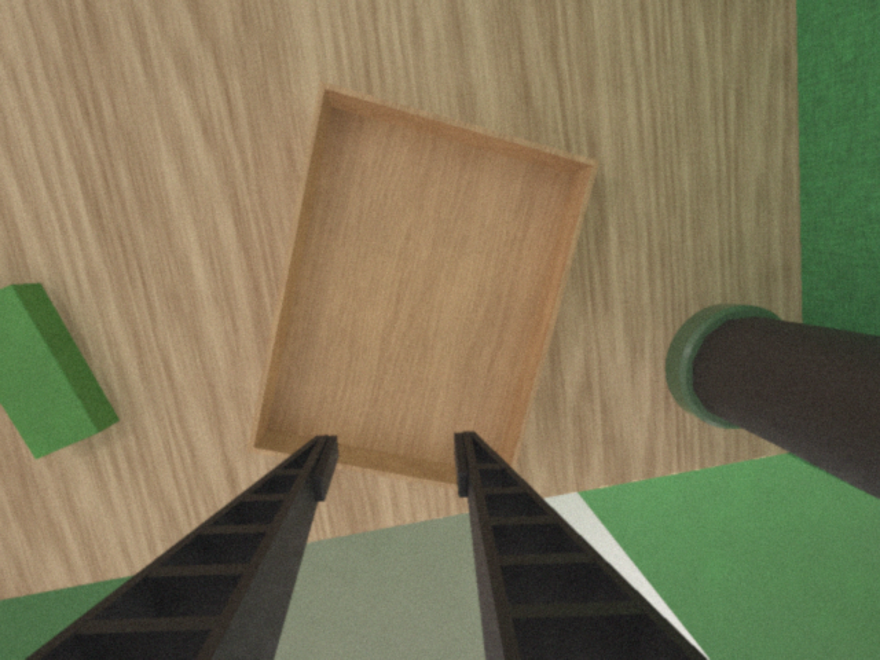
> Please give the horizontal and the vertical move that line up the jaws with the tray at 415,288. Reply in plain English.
Go 0.1 centimeters to the right and 0.4 centimeters up.
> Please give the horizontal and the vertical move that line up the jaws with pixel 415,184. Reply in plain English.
Go 0.2 centimeters to the right and 7.0 centimeters up.
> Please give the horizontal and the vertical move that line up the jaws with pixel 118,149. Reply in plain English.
Go 18.0 centimeters to the left and 9.1 centimeters up.
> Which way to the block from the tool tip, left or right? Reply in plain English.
Left, judging by the image.
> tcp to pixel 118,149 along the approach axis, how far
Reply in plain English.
19.4 centimeters along the approach axis.
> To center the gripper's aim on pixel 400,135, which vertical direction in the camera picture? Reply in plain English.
I'd say up.
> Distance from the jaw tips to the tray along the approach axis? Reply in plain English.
Roughly 18.9 centimeters ahead of the tips.
